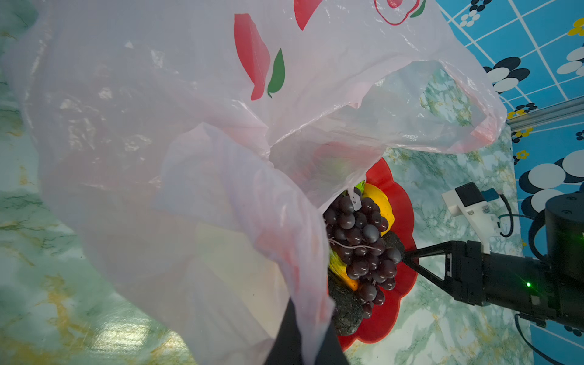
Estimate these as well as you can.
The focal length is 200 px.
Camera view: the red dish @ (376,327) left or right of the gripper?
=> right
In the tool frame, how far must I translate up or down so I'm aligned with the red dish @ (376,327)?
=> down 220 mm
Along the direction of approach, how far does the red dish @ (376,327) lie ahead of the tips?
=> about 97 mm
